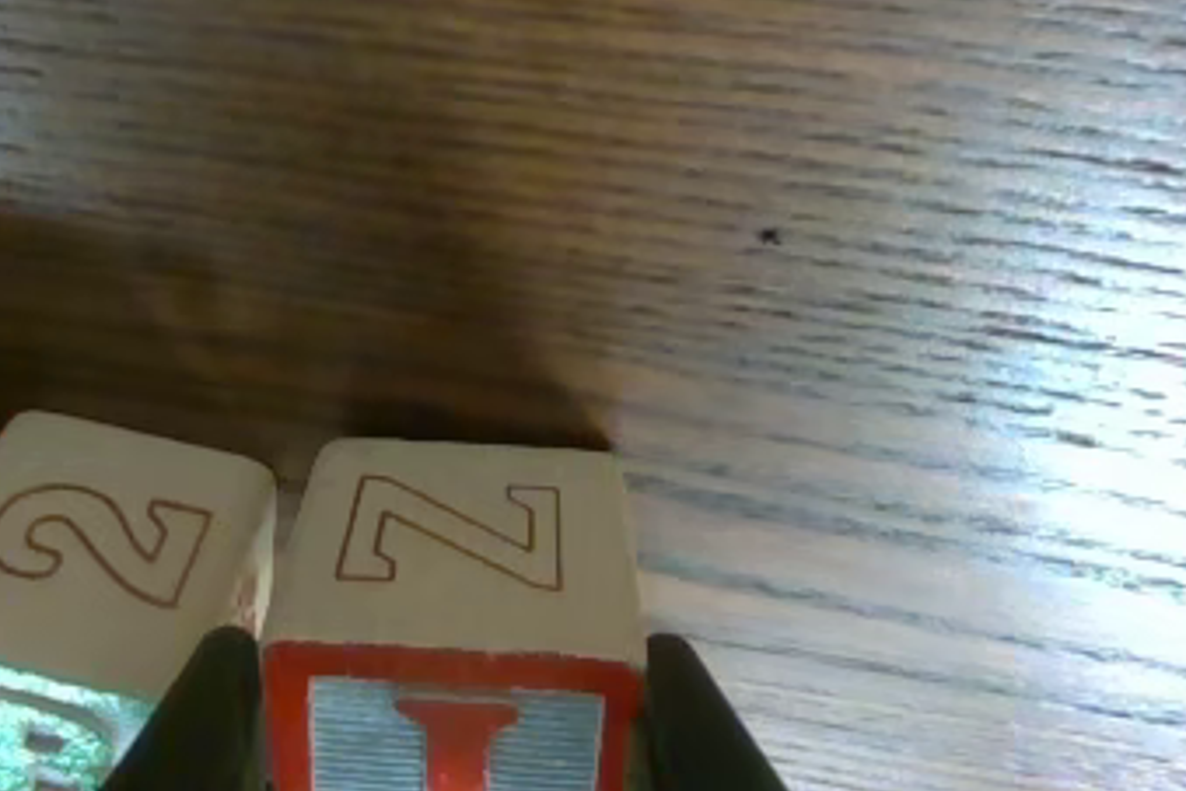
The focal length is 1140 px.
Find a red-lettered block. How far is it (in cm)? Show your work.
Position in the image: (460, 600)
Opposite edges: (267, 677), (638, 677)
Apparent size = 638 - 267 = 371 px
Actual size ≈ 2.8 cm
Distance = focal length × actual size / apparent size = 1140 × 2.8 / 371 = 8.6 cm
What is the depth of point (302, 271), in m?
0.11
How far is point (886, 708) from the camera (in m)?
0.13
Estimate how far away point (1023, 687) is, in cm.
12.5
